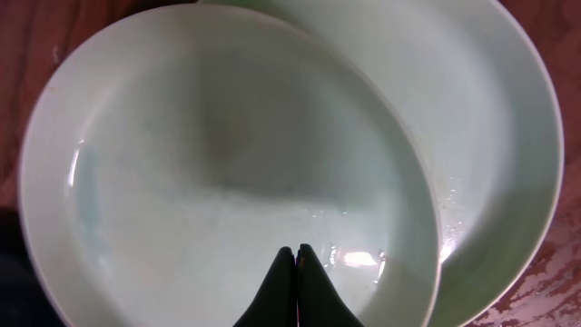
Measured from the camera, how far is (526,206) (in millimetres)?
137

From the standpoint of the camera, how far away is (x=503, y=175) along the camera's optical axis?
139 mm

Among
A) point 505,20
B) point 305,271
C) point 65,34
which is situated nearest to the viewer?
point 305,271

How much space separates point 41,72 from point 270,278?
0.19 metres

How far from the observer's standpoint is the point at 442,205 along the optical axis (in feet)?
0.48

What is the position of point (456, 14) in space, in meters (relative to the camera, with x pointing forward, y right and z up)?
(0.129, 0.074, 0.065)

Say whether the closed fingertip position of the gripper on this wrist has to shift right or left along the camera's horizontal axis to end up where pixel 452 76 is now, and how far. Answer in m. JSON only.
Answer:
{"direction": "right", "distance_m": 0.077}

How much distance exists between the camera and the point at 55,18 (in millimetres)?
165

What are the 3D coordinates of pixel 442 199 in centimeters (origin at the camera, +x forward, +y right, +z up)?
(14.7, 7.7, -1.9)

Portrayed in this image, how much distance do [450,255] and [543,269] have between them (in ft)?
0.15

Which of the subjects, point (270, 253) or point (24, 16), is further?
point (24, 16)

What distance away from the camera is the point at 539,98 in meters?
0.13

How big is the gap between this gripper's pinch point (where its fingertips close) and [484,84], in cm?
12.2

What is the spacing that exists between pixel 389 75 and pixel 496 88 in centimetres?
4.8

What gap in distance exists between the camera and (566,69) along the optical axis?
13.1cm

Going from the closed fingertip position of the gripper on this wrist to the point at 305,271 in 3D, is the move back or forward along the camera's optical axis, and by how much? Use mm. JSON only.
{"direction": "back", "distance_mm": 21}

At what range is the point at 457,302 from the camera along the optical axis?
0.14m

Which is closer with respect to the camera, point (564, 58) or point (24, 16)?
point (564, 58)

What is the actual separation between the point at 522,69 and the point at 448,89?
30 mm

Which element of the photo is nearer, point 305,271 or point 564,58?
point 305,271

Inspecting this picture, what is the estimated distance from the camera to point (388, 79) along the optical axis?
14.1 cm

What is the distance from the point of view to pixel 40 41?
169 millimetres

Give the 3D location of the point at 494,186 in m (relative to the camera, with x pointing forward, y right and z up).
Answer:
(0.141, 0.100, -0.012)

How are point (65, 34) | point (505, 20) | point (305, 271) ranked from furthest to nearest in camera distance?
point (65, 34)
point (505, 20)
point (305, 271)

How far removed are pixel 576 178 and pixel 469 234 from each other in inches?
2.14

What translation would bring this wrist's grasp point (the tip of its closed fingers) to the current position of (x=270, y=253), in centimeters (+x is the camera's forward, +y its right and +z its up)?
(3.6, -0.7, -0.6)
